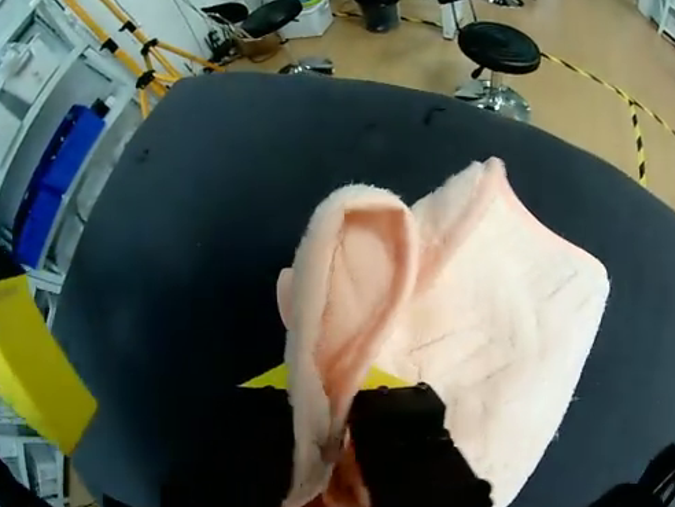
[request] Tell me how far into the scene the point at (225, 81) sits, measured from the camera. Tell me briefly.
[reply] Along the camera's viewing axis, the point at (225, 81) is 0.316m out.
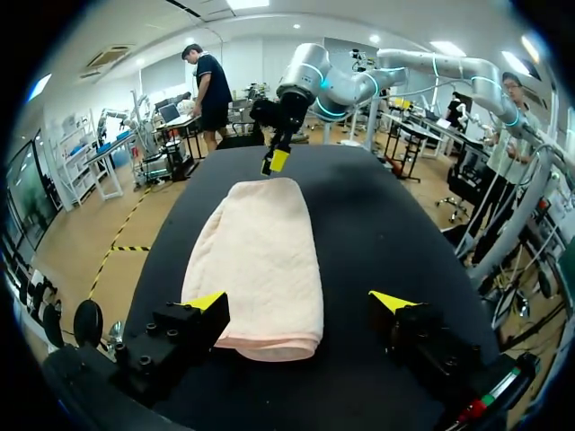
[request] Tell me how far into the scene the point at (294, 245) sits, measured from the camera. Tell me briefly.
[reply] Along the camera's viewing axis, the point at (294, 245) is 0.316m out.
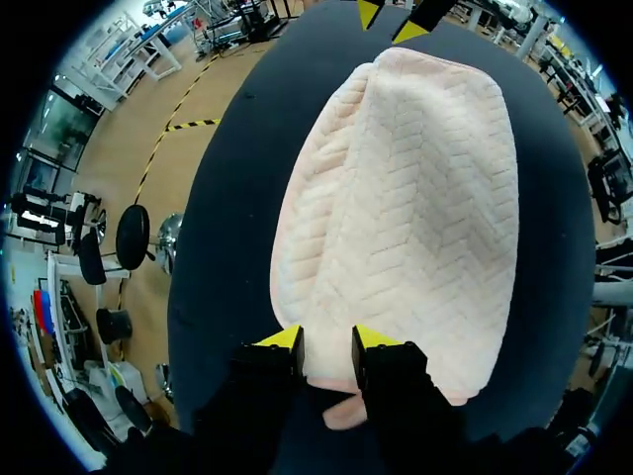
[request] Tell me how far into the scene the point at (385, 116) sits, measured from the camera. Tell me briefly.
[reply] Along the camera's viewing axis, the point at (385, 116) is 0.164m out.
